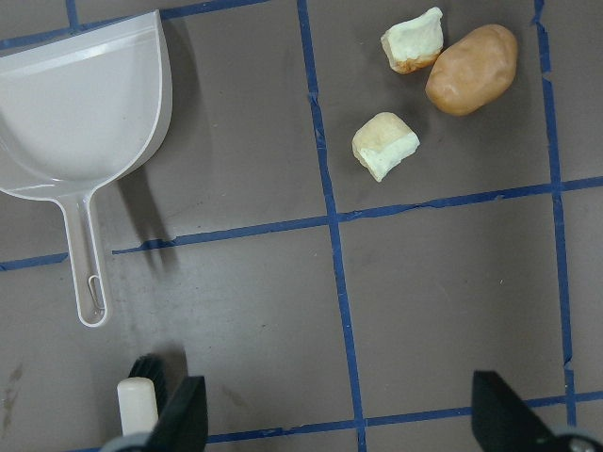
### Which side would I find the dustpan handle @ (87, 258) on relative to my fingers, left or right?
left

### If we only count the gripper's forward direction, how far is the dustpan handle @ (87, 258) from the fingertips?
25.9cm

